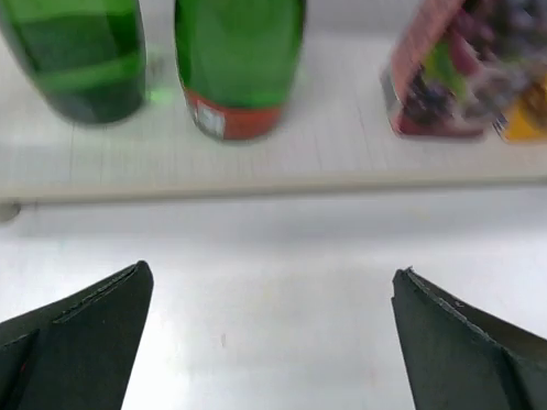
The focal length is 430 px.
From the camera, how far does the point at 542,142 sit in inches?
12.11

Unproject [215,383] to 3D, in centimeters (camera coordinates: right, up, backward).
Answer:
(-3.7, -11.4, -27.0)

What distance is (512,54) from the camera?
21.7 cm

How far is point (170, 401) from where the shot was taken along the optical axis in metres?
0.262

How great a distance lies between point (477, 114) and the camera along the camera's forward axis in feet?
0.870

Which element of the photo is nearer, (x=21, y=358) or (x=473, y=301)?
(x=21, y=358)

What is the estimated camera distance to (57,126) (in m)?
0.262

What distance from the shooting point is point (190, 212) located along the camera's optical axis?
319 millimetres

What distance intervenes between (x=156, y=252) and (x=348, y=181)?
0.141 metres

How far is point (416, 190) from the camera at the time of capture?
35.5 centimetres

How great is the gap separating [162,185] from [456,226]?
0.766ft

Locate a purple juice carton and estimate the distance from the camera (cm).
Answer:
[460, 53], 23.0 cm

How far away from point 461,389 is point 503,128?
265mm

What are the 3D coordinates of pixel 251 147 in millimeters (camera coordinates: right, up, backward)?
(-14, 36, -275)

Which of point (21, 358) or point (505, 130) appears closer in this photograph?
point (21, 358)

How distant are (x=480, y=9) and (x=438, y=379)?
185 mm

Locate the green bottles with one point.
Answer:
(91,53)

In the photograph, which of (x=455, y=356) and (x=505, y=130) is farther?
(x=505, y=130)

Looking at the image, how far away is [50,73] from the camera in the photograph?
22.3 cm
